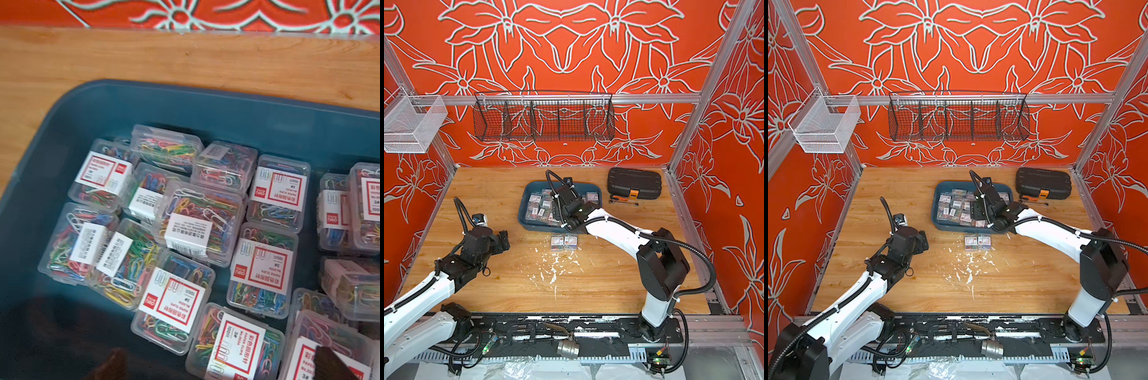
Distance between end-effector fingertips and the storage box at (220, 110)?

215 millimeters

